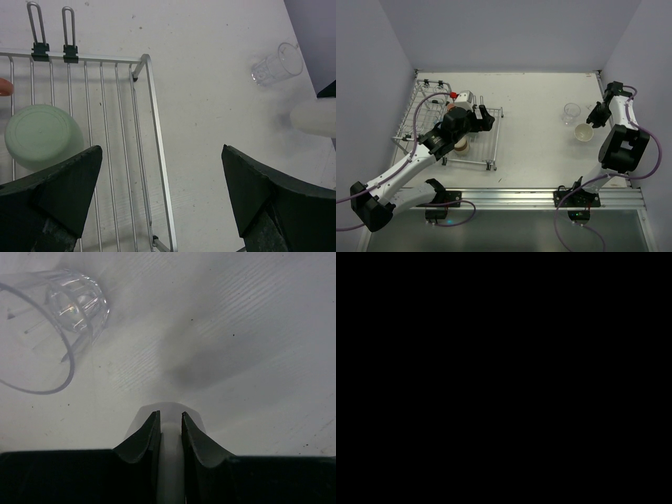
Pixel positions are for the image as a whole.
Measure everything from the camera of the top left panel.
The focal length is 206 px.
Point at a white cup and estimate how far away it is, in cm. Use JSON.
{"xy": [315, 119], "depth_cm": 41.5}
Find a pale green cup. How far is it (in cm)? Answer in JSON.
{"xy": [42, 135], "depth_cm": 18.2}
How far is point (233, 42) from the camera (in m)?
0.533
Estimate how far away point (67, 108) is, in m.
0.336
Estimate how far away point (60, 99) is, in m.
0.335
